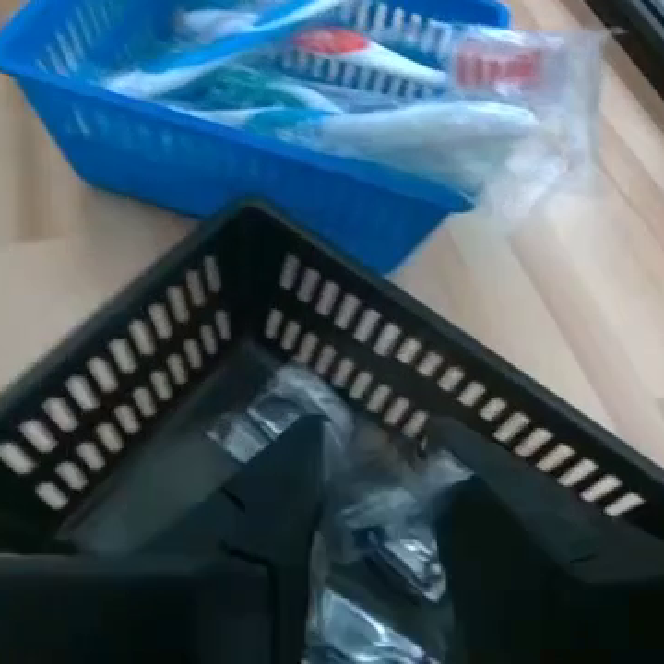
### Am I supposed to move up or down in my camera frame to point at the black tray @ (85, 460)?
down

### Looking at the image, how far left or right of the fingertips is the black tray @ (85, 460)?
76 millimetres to the left

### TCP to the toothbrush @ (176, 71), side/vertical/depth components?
61 millimetres to the left / 69 millimetres up / 122 millimetres forward

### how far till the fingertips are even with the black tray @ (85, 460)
44 millimetres

